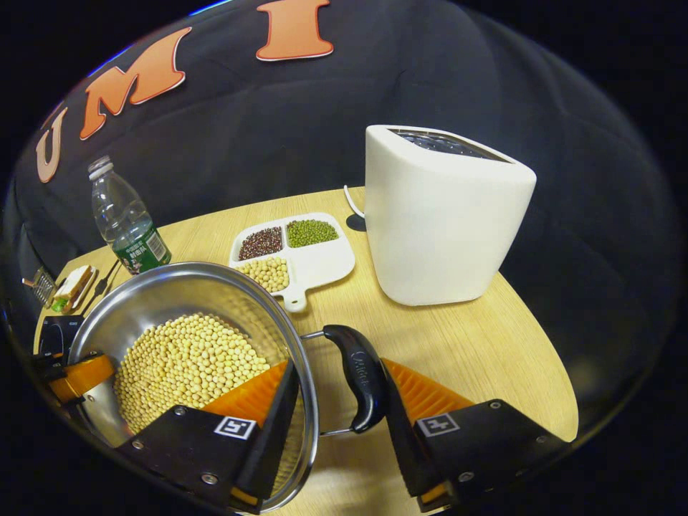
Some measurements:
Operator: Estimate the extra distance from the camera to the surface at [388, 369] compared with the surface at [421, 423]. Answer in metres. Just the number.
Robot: 0.060
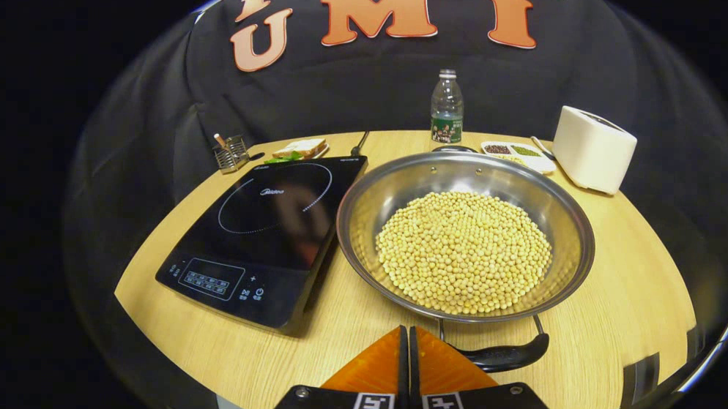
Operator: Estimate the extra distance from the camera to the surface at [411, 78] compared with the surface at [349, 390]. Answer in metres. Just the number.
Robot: 0.553
